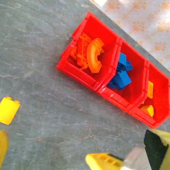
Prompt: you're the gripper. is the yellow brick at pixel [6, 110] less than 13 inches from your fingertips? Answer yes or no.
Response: yes

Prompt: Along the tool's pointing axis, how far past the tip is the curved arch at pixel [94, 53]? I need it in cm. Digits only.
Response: 29.4

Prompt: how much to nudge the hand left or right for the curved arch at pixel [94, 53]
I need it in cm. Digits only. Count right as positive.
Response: 4.9

